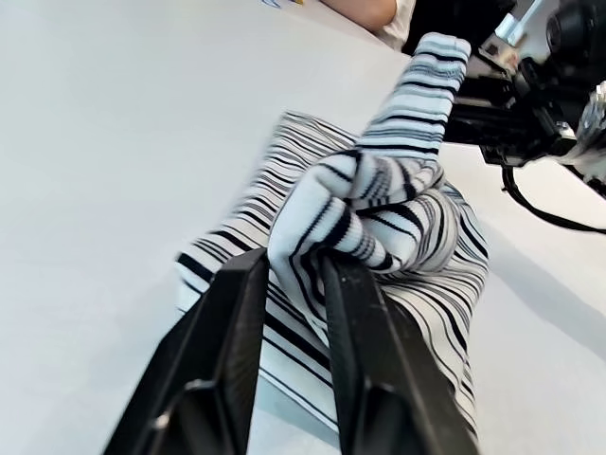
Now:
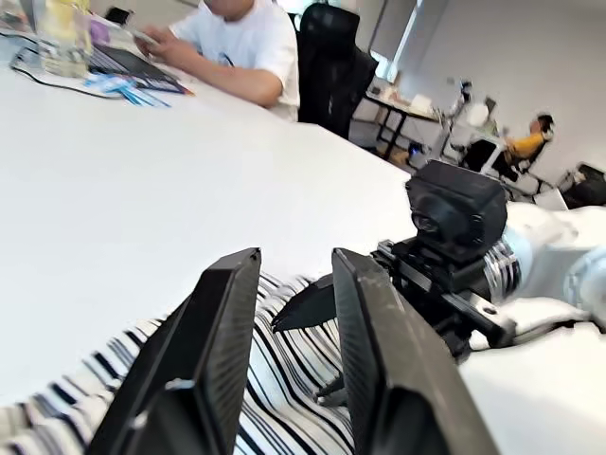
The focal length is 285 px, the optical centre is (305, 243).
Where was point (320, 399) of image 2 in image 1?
moved
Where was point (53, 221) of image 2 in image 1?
[178, 62]
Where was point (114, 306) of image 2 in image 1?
[226, 141]
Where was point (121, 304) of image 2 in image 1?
[232, 141]
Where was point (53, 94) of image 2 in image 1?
out of view
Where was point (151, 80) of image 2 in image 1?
out of view
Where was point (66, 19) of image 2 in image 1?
out of view
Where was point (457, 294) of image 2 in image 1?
moved
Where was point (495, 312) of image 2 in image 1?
moved
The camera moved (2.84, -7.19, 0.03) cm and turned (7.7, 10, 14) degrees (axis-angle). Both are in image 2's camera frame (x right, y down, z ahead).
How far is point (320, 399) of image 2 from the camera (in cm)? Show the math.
Match in image 1: it moved, so can't triangulate
Depth by eye ~ 18.9 cm
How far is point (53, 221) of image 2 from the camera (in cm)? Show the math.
Match in image 1: (178, 62)
Lens distortion: small
Without the rotation = (178, 62) rotated by (-7.7, -10, -14) degrees = (86, 138)
Disparity in y = 138 - 221 = -83 px
Pixels from centre = 138 - 243 = -105 px
Depth = (focal length * move down - pixels from centre * move ahead) / disparity = (285 * (-7.19) - (-105) * 0.03) / (-83) = (-2049.15 - (-3.15)) / (-83) = -2046 / (-83) = 24.7 cm
